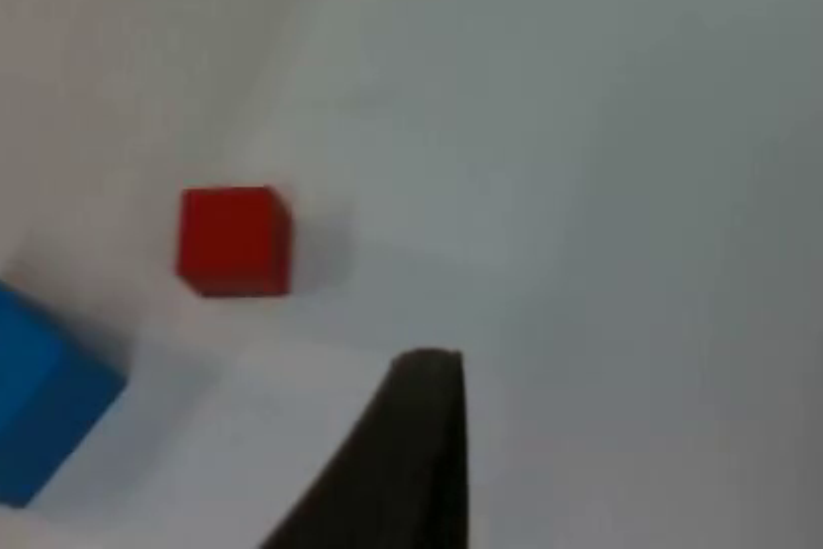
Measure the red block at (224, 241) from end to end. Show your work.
Physical size ≈ 3.7 cm
Opposite edges: (178, 241), (292, 241)
Size in pixels = 292 - 178 = 114 px
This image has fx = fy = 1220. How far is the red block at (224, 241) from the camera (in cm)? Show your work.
Distance from the camera = focal length × physical size / size in pixels = 1220 × 3.7 / 114 = 39.6 cm
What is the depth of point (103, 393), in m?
0.385
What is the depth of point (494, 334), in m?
0.392
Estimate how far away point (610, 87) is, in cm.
42.7
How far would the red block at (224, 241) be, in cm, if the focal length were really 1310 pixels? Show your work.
Distance from the camera = focal length × physical size / size in pixels = 1310 × 3.7 / 114 = 42.5 cm
